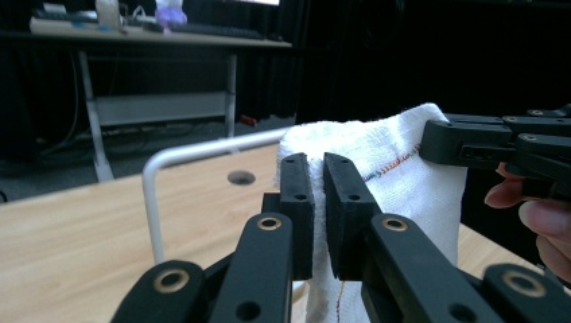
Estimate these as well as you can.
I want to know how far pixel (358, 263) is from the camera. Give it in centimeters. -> 8.0
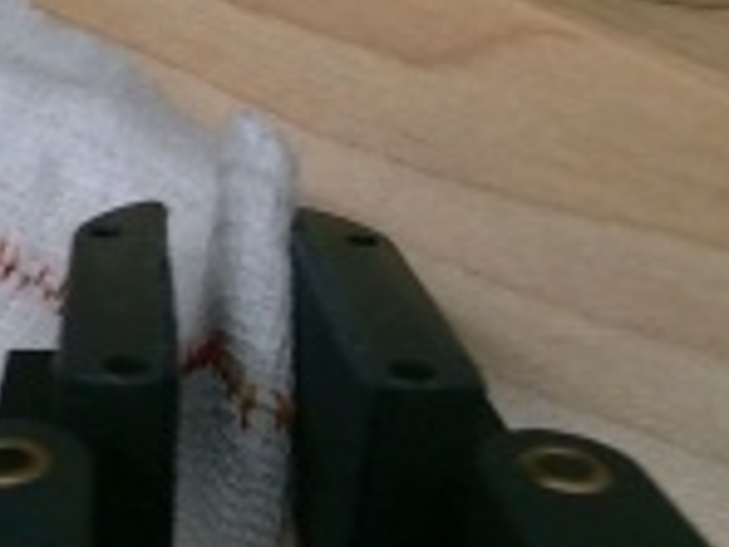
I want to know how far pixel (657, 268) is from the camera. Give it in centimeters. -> 12.2
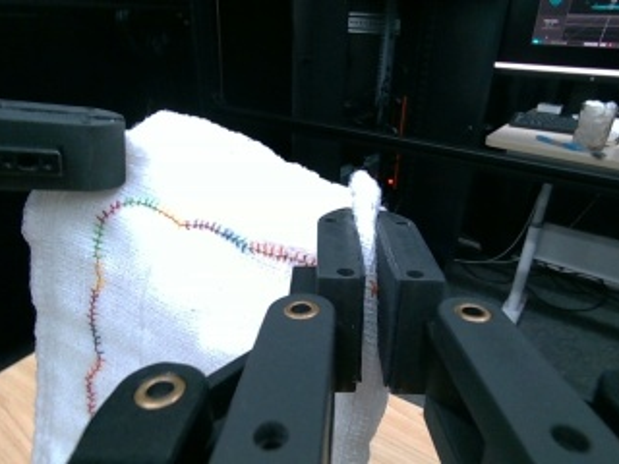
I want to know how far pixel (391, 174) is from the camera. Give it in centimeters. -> 200.4
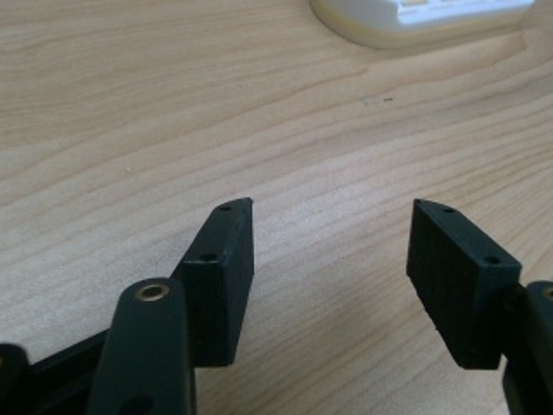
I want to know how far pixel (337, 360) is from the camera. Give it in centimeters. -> 10.9
